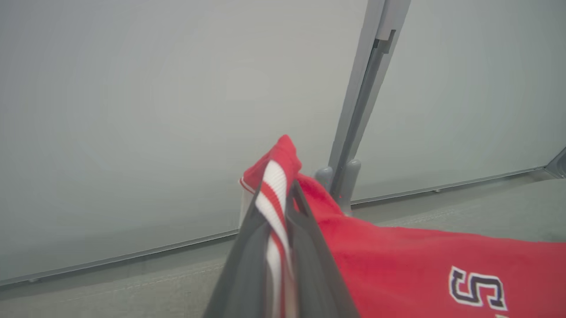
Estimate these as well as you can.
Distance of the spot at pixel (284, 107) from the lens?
about 35.6 cm
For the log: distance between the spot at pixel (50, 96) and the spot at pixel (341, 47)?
about 38.4 cm
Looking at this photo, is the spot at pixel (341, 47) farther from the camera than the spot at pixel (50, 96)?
yes
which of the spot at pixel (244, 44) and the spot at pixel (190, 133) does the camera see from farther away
the spot at pixel (190, 133)
